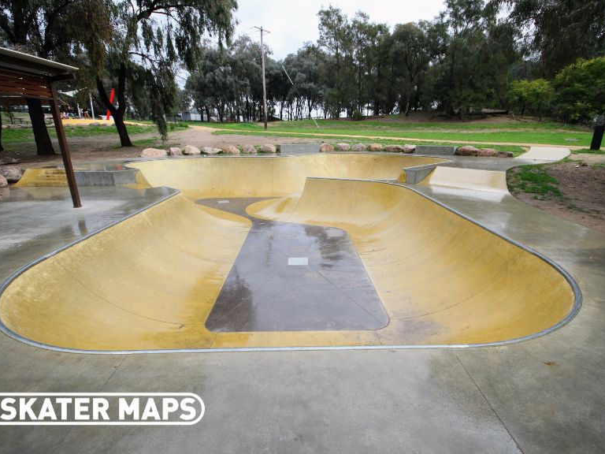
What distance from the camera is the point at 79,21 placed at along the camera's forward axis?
15.7 meters

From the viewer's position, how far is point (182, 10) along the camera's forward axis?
2112cm

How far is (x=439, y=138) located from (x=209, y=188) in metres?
18.4

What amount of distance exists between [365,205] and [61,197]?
10.2 metres

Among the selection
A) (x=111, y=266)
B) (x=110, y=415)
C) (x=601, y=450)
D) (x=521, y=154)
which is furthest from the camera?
(x=521, y=154)

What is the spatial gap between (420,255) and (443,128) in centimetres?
3477

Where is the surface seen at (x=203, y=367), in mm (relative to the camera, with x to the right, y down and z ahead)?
(-886, 1264, 3093)

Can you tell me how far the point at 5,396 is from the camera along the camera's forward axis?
2.74 meters

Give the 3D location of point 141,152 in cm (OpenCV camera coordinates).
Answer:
(-978, -453, 2103)

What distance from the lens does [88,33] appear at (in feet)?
52.0

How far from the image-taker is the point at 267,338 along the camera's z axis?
5.69 m

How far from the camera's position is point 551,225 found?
730cm

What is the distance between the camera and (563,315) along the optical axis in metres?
3.99

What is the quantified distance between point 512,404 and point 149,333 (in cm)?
482

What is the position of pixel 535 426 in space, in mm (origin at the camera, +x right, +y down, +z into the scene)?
(1642, 1407, 2364)

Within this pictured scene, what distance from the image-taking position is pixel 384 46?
50475 mm

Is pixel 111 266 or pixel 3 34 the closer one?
pixel 111 266

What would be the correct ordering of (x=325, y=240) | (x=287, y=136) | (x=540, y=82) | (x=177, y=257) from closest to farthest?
(x=177, y=257) → (x=325, y=240) → (x=287, y=136) → (x=540, y=82)

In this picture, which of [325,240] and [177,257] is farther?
[325,240]

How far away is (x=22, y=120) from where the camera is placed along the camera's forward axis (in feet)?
160

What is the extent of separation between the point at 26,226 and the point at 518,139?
28.3 m

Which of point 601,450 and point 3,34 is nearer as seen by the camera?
point 601,450

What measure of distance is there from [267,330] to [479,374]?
3.79 m
